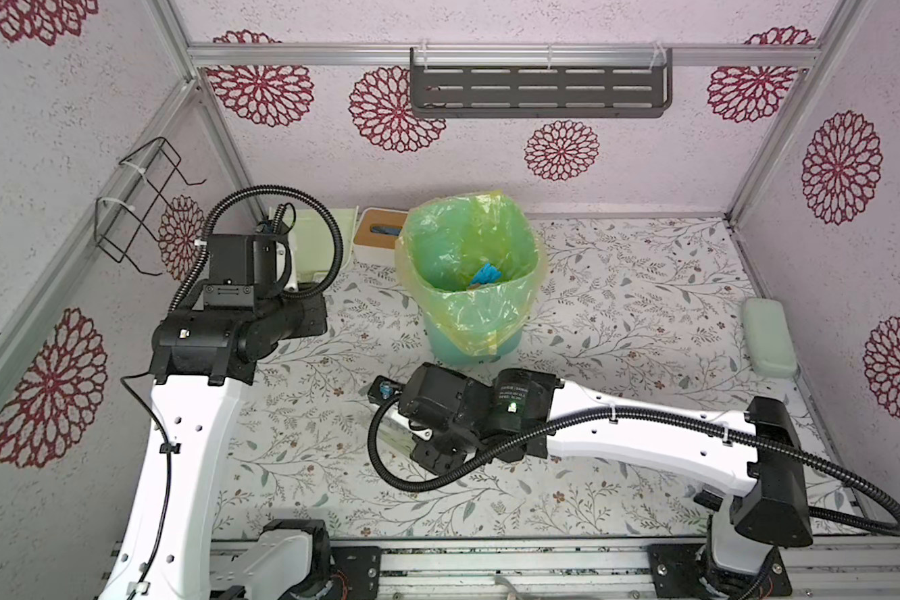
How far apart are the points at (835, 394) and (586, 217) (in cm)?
62.0
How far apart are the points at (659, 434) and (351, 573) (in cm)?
55.7
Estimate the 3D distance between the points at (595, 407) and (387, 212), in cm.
80.8
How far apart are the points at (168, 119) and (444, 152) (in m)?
0.535
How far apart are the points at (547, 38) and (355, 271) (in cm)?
62.6
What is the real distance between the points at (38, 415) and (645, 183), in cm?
120.0
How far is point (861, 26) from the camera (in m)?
0.878
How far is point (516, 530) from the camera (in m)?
0.801
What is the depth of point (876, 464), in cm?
86.6
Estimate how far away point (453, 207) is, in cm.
89.2
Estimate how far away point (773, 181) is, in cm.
115.2
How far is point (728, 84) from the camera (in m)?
1.019
